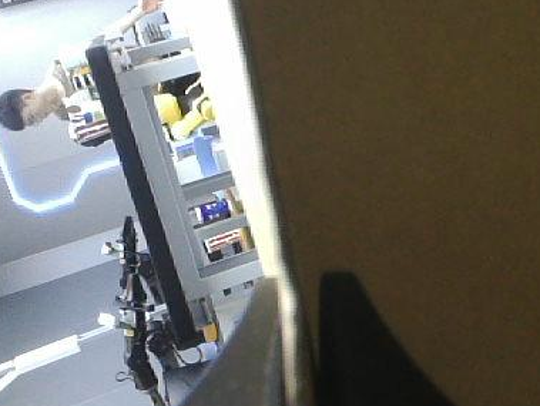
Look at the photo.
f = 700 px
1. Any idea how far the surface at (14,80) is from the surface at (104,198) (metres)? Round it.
1.34 metres.
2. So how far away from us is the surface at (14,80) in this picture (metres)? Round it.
6.35 metres.
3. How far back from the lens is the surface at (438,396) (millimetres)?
82 millimetres.
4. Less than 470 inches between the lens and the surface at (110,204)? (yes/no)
Yes.
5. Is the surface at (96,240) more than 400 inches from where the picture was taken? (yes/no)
No.
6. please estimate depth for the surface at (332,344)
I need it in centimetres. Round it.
10 centimetres.
